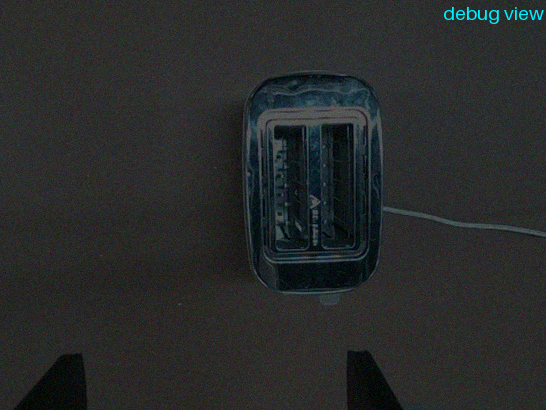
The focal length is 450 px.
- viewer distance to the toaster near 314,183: 50 cm.
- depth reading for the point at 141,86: 64 cm.
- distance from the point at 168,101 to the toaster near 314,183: 28 cm.
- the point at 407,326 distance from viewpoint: 72 cm.
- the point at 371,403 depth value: 12 cm.
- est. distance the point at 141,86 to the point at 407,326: 55 cm.
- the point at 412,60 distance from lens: 67 cm.
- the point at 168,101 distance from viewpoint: 65 cm.
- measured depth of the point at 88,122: 64 cm.
